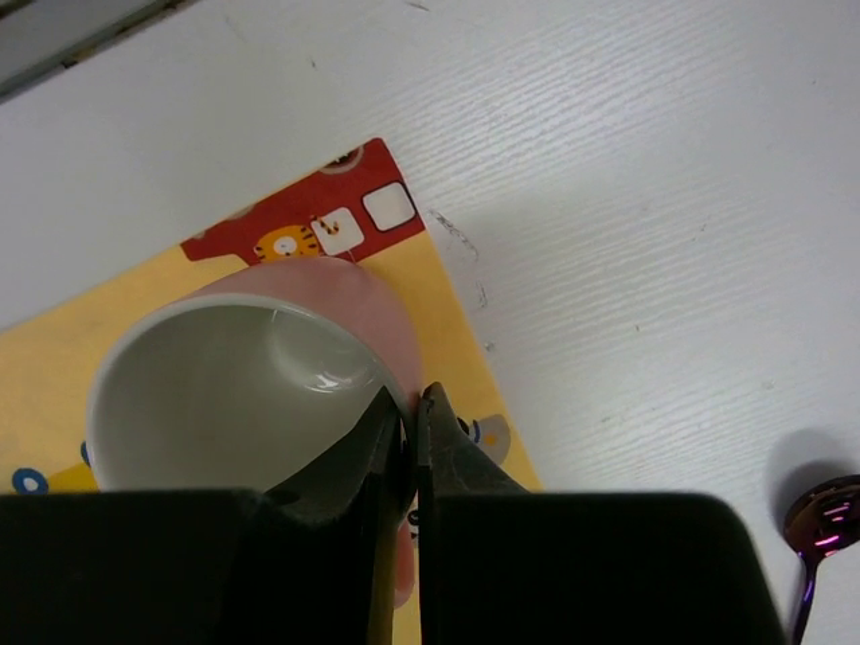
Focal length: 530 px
| lateral correction for the spoon at pixel (823, 523) | right 173 mm |
| the cup at pixel (237, 382) sideways correction | left 63 mm |
| the spoon at pixel (823, 523) camera range | 226 mm |
| TCP approach distance the cup at pixel (237, 382) | 23 mm |
